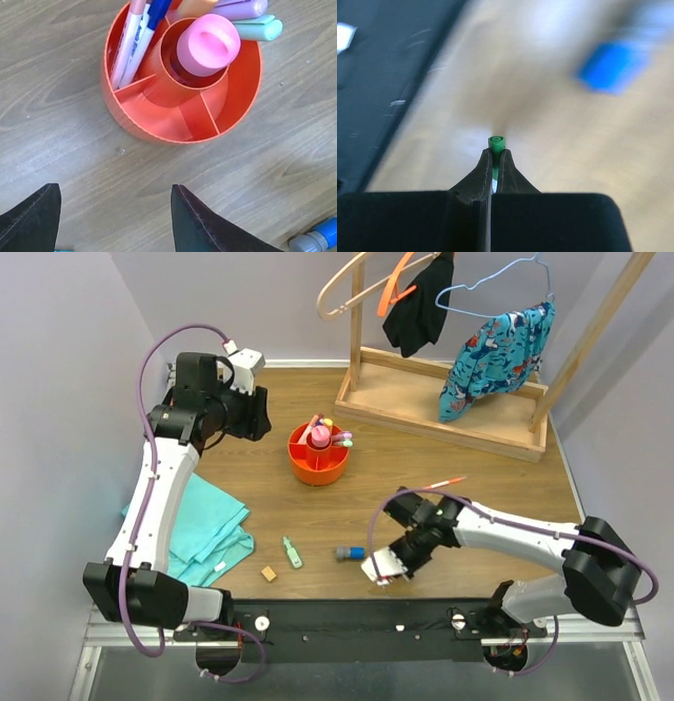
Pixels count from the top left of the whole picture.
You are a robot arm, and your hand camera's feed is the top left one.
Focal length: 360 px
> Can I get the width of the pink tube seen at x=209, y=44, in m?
Approximately 0.042 m.
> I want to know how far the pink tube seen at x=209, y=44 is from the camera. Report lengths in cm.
Approximately 26.0 cm.
